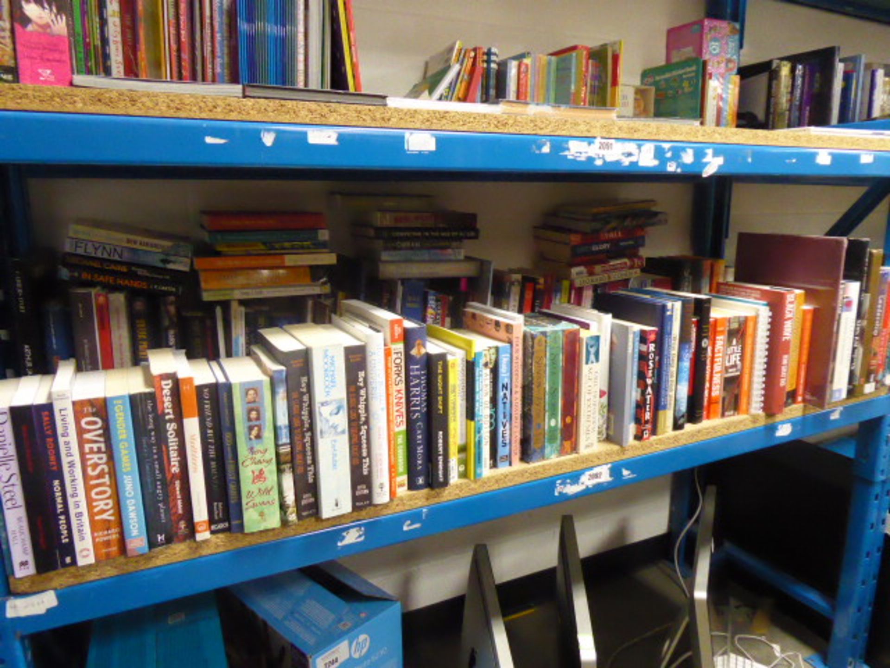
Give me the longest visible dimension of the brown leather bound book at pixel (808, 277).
290 mm.
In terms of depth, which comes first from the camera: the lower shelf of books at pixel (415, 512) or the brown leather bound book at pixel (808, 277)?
The lower shelf of books.
